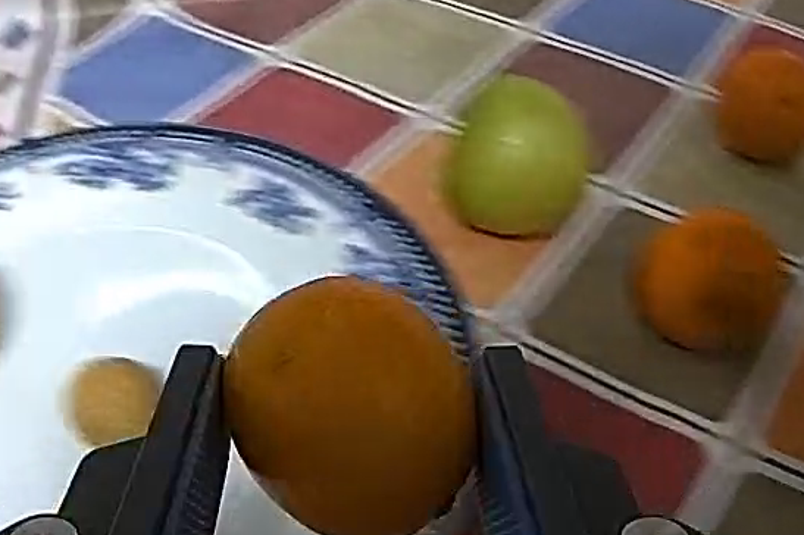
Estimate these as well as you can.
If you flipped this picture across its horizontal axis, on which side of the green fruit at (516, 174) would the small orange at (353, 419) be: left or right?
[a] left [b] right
a
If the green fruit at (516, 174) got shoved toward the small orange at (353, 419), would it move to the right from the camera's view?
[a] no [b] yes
a
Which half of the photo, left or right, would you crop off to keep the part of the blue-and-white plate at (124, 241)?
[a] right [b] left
a
